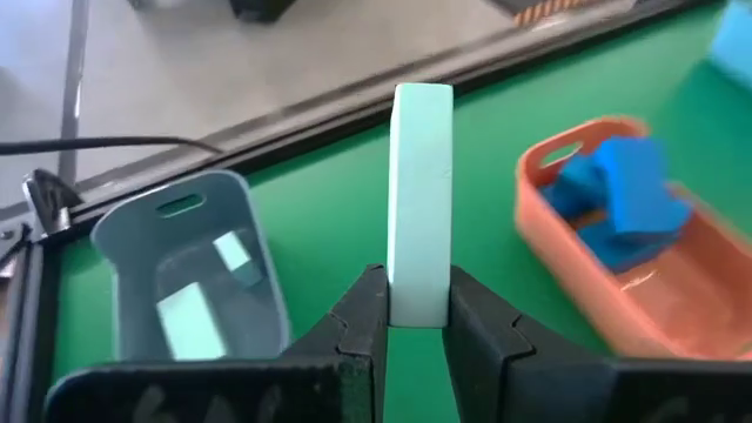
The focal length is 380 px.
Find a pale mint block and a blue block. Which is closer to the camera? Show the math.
Pale mint block: at (418, 242), depth ≈ 9.3 cm
Blue block: at (649, 215), depth ≈ 21.3 cm
Compare the depths: 9.3 < 21.3
Closer to the camera: pale mint block
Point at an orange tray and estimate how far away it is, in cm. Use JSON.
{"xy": [666, 309], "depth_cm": 24.1}
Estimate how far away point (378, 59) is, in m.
1.838
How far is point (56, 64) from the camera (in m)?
2.027
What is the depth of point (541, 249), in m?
0.260
